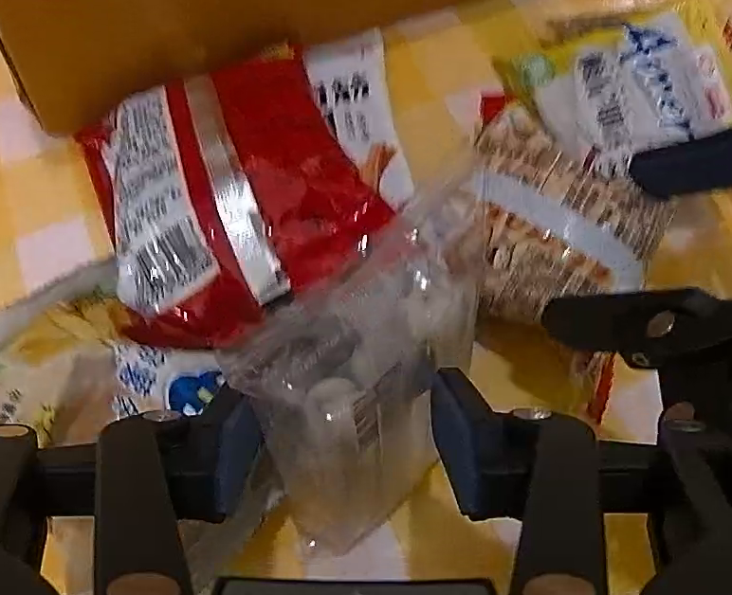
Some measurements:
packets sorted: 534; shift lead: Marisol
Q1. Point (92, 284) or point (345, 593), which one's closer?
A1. Point (345, 593)

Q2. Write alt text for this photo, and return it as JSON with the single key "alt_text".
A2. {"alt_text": "A gripper over a clear plastic bag, surrounded by assorted packets on a checked cloth"}

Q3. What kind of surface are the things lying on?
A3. They are lying on a yellow and white checked cloth.

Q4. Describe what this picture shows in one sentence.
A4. Dark gripper fingers reach around a clear plastic bag with pale items inside, with several colourful packets and part of a brown box around it.

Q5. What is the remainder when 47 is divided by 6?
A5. The remainder is 5.

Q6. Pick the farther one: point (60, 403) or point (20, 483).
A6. Point (60, 403)

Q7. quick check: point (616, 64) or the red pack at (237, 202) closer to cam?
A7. The red pack at (237, 202)

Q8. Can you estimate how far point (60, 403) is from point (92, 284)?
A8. Roughly 0.050 m

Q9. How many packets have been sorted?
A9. 534 packets have been sorted.

